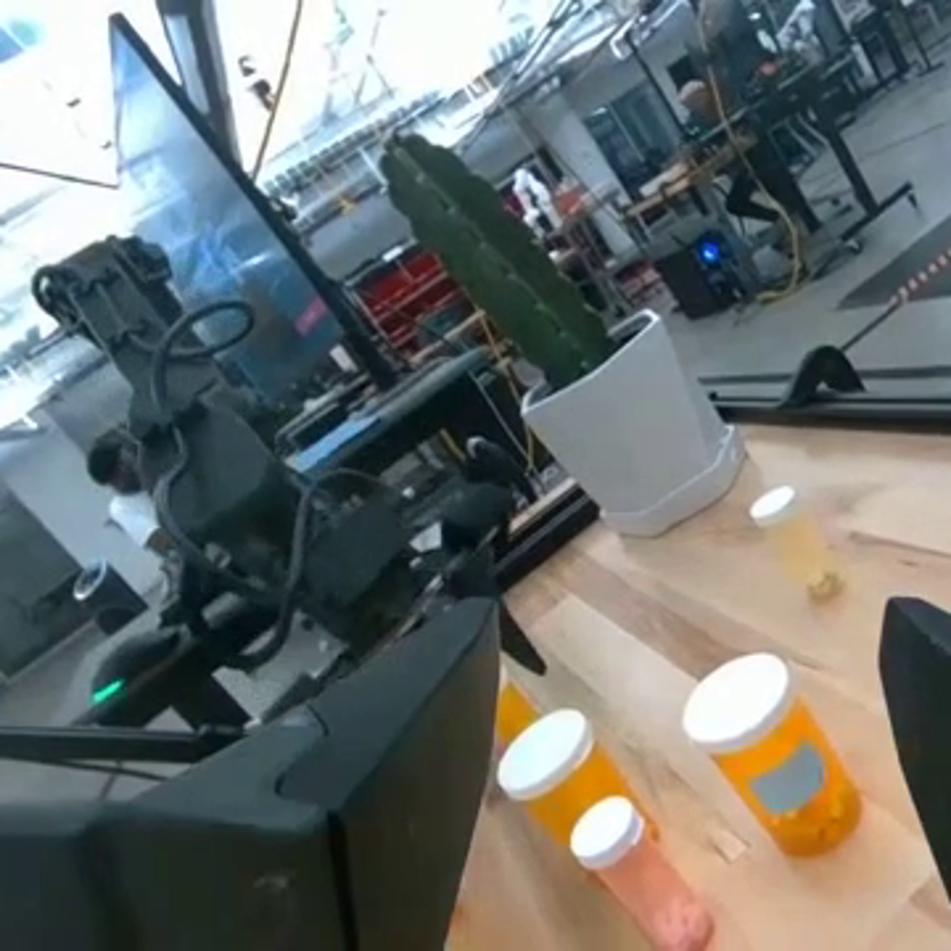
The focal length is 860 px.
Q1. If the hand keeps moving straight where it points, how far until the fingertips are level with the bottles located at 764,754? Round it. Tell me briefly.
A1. Estimated 16 cm.

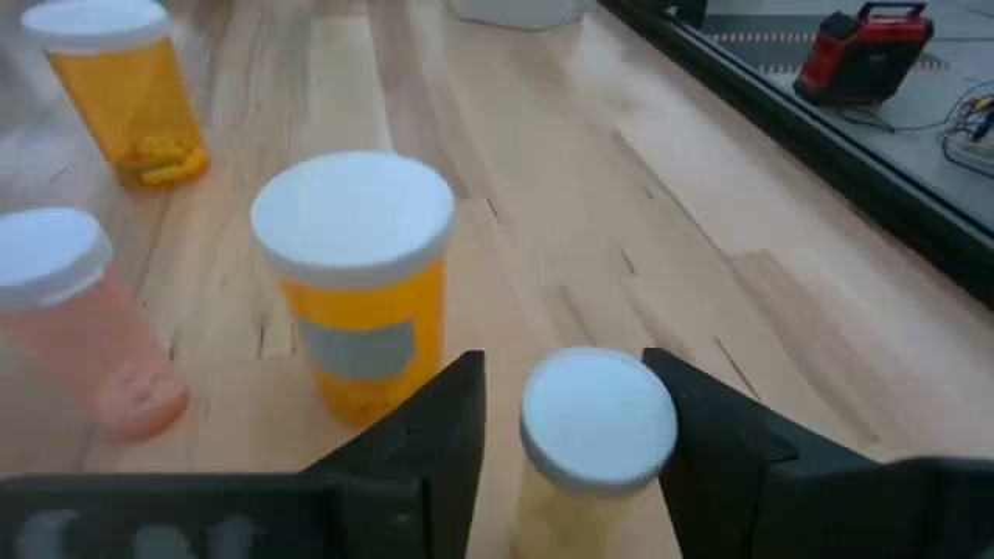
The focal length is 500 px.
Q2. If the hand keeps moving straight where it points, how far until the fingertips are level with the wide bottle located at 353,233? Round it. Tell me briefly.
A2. Estimated 1 cm.

